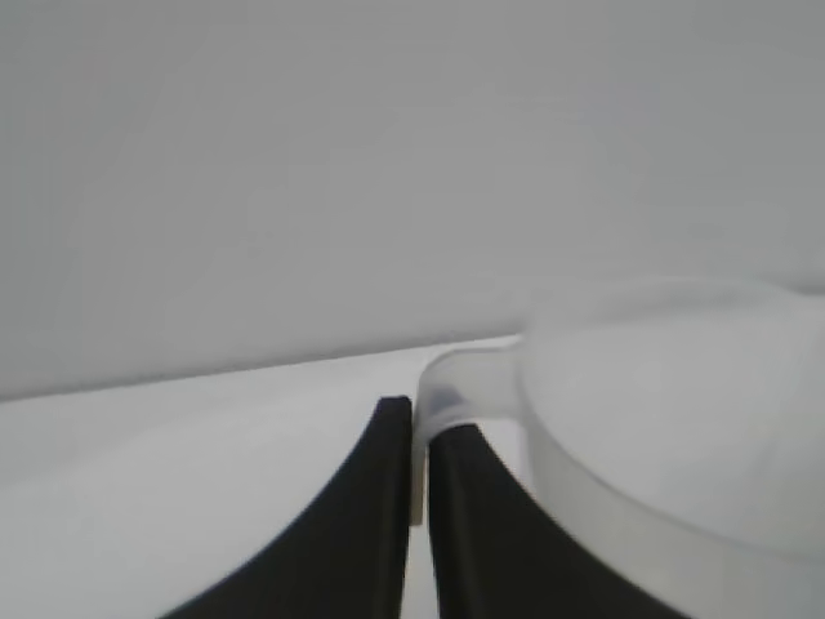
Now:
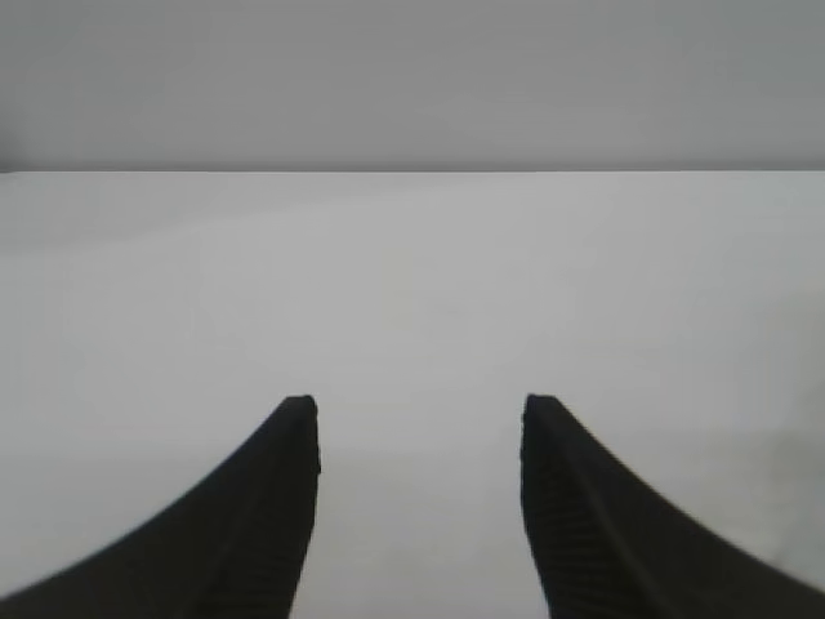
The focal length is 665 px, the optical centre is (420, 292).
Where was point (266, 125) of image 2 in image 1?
[172, 334]
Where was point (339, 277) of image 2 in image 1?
[224, 491]
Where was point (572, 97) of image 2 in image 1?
[454, 267]
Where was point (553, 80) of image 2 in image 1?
[430, 255]
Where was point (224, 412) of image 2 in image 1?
out of view
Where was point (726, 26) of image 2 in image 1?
[581, 184]
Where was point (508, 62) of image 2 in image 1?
[382, 247]
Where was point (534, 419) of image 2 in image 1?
on the gripper
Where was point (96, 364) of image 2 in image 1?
out of view
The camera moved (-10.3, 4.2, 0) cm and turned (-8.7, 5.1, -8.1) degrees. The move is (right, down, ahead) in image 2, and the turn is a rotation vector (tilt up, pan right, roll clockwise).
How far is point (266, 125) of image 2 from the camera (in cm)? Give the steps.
Match in image 1: (172, 334)
Lens distortion: small
With the camera's turn undone = (172, 334) rotated by (8.7, -5.1, 8.1) degrees = (104, 191)
Shift in x = 104 - 266 = -162 px
Pixels from centre = 104 - 420 = -316 px
Depth = (focal length * move right - pixels from centre * move ahead) / shift = (665 * (-10.3) - (-316) * 0) / (-162) = (-6849.5 - 0) / (-162) = -6849.5 / (-162) = 42.3 cm
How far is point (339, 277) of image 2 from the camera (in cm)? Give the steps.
Match in image 1: (224, 491)
Lens distortion: small
With the camera's turn undone = (224, 491) rotated by (8.7, -5.1, 8.1) degrees = (146, 356)
Shift in x = 146 - 339 = -193 px
Pixels from centre = 146 - 420 = -274 px
Depth = (focal length * move right - pixels from centre * move ahead) / shift = (665 * (-10.3) - (-274) * 0) / (-193) = (-6849.5 - 0) / (-193) = -6849.5 / (-193) = 35.5 cm
